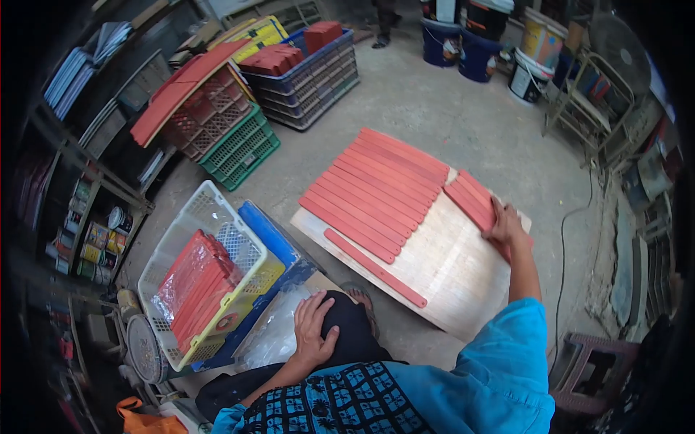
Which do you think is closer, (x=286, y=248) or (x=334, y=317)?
(x=334, y=317)

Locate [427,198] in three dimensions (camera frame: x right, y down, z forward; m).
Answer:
(0.203, -0.062, 0.559)

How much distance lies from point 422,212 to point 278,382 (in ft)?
1.669

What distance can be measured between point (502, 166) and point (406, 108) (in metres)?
0.620

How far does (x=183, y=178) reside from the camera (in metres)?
1.213

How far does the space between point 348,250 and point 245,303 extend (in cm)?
31.6

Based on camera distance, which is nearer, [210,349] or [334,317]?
[334,317]

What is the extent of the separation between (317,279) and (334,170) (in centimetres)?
36.1

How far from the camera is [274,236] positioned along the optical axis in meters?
0.634

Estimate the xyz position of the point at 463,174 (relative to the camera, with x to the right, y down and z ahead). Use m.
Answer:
(0.329, -0.138, 0.577)

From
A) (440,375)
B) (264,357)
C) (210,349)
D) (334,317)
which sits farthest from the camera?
(264,357)

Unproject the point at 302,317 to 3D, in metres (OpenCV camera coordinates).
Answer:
(-0.089, 0.176, 0.378)

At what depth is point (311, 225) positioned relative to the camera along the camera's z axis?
23.01 inches

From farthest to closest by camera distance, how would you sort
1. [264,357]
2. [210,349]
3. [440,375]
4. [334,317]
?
[264,357] → [210,349] → [334,317] → [440,375]

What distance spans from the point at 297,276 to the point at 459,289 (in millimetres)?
471

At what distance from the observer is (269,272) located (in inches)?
22.84

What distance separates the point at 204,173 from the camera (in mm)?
1317

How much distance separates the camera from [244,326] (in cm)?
56.8

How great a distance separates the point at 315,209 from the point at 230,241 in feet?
1.034

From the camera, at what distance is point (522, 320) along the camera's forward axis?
0.243m

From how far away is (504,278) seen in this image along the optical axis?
473 mm

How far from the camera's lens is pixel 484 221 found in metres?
0.506
